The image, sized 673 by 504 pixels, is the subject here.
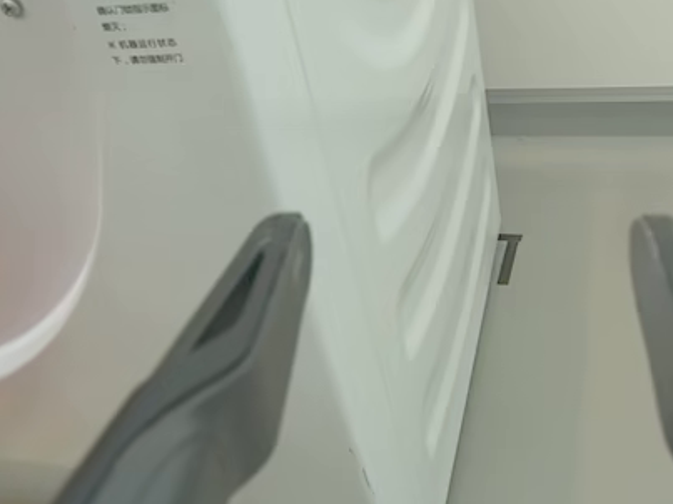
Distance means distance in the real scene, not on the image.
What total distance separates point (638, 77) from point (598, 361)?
37.1 cm

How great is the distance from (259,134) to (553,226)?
2.063 ft

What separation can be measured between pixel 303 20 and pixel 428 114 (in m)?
0.24

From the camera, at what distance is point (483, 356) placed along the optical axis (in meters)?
0.76

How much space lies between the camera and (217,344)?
3.55 inches

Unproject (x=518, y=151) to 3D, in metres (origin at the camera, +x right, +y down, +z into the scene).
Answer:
(0.230, -0.130, 1.043)

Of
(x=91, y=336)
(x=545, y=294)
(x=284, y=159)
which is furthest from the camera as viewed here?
(x=545, y=294)

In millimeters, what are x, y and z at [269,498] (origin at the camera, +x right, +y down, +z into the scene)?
(-38, 137, 469)

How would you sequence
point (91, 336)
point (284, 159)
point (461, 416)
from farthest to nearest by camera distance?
point (461, 416) > point (91, 336) > point (284, 159)

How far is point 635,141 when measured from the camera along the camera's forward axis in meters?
0.99

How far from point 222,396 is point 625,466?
1.982ft

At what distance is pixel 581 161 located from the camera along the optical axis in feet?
3.24

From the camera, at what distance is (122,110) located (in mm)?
325

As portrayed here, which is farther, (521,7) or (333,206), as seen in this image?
(521,7)

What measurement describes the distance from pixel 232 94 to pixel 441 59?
13.09 inches

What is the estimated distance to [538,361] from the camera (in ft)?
2.41

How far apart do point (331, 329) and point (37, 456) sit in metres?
0.22

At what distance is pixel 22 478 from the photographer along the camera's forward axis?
51.7 cm

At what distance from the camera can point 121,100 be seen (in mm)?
322

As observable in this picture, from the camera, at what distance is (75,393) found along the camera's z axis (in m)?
0.45

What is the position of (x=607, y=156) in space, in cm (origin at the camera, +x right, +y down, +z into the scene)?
(32.7, -11.8, 97.9)

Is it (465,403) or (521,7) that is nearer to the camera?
(465,403)

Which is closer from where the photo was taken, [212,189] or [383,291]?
[212,189]
